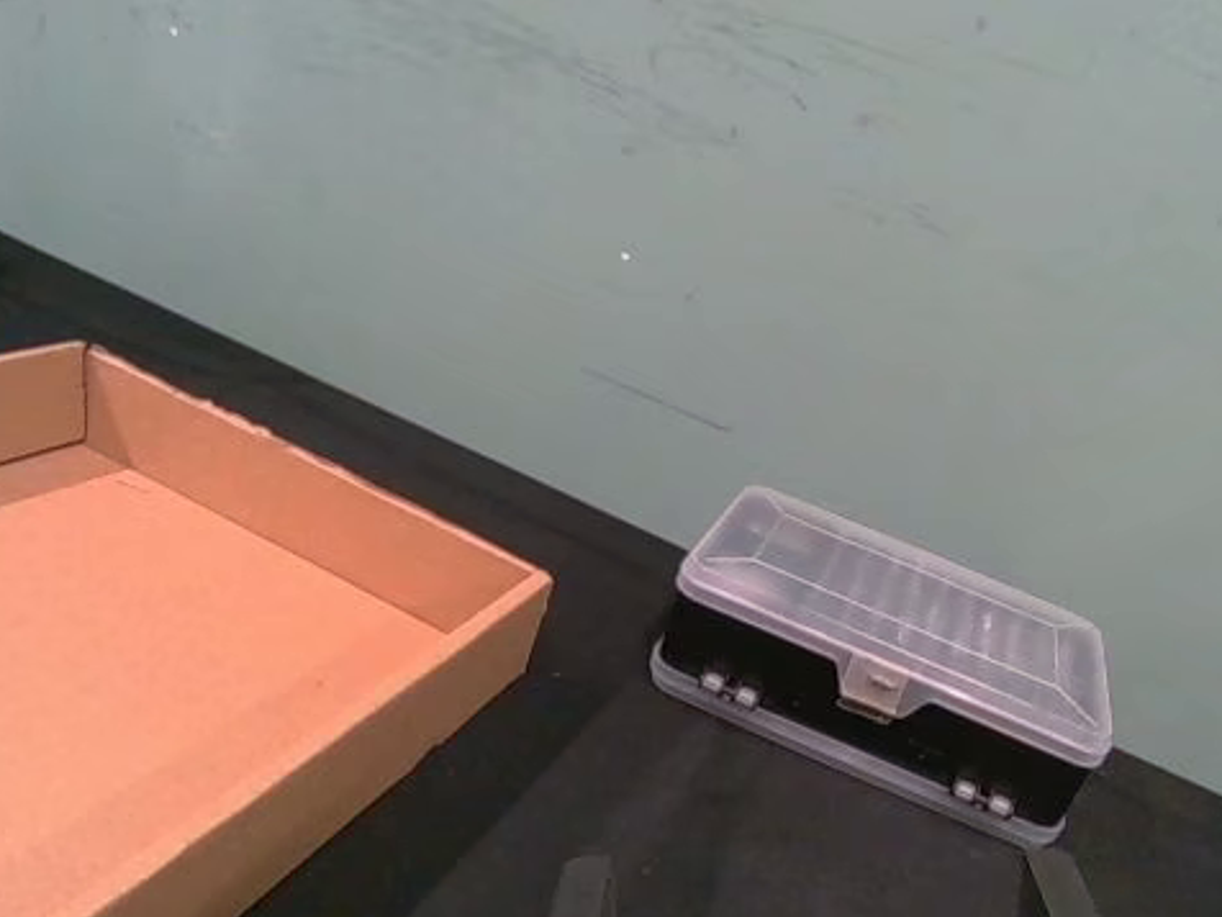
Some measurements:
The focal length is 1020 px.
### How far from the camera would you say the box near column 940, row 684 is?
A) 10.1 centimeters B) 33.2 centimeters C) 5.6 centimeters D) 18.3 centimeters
B

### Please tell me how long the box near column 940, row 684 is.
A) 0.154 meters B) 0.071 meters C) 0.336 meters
A

